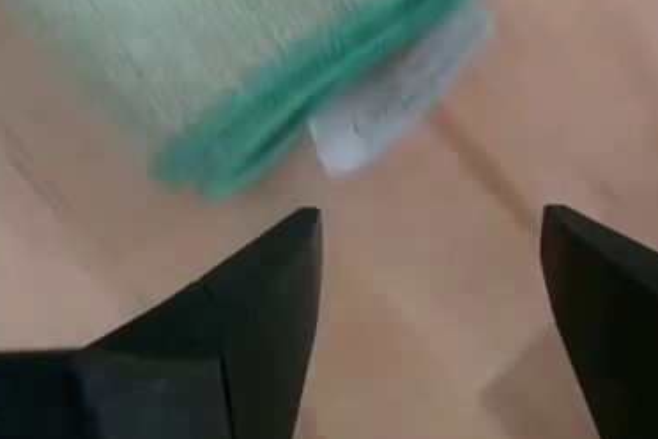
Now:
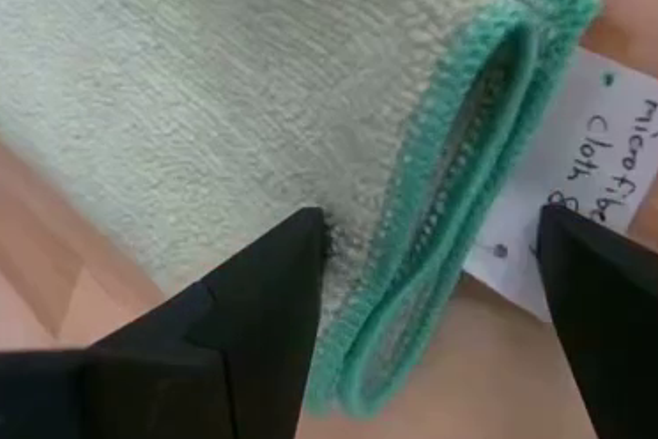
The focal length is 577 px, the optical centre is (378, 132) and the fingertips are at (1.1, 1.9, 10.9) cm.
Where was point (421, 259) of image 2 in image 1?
[312, 76]
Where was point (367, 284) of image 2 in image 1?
[274, 68]
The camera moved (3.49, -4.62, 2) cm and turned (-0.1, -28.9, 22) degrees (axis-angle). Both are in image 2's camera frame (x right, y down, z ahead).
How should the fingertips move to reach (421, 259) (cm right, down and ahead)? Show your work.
Match in image 1: (312, 76)
Lens distortion: small
Without the rotation = (312, 76) rotated by (0.1, 28.9, -22) degrees = (589, 43)
Shift in y = 43 - 259 = -216 px
Pixels from centre = 43 - 132 = -89 px
Depth = (focal length * move down - pixels from centre * move ahead) / shift = (577 * (-4.62) - (-89) * 2) / (-216) = (-2665.74 - (-178)) / (-216) = -2487.74 / (-216) = 11.5 cm
Right of the camera = (x - centre x) * depth / focal length = (421 - 378) * 11.5 / 577 = 0.9 cm
Down from the camera = (y - centre y) * depth / focal length = (259 - 132) * 11.5 / 577 = 2.5 cm
From the fingertips = (right, down, depth) - fingertips = (0.9, 2.5, 11.5) - (1.1, 1.9, 10.9) = (-0.2, 0.6, 0.6) cm
If I closed now, would that point be between the fingertips? yes
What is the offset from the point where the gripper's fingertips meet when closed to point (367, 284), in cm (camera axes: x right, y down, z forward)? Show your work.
Match in image 1: (274, 68)
Lens distortion: small
Without the rotation = (274, 68) rotated by (0.1, 28.9, -22) degrees = (548, 53)
Shift in y = 53 - 284 = -231 px
Pixels from centre = 53 - 132 = -79 px
Depth = (focal length * move down - pixels from centre * move ahead) / shift = (577 * (-4.62) - (-79) * 2) / (-231) = (-2665.74 - (-158)) / (-231) = -2507.74 / (-231) = 10.9 cm
Right of the camera = (x - centre x) * depth / focal length = (367 - 378) * 10.9 / 577 = -0.2 cm
Down from the camera = (y - centre y) * depth / focal length = (284 - 132) * 10.9 / 577 = 2.9 cm
From the fingertips = (right, down, depth) - fingertips = (-0.2, 2.9, 10.9) - (1.1, 1.9, 10.9) = (-1.3, 1.0, 0.0) cm
If I closed now, would that point be between the fingertips? yes
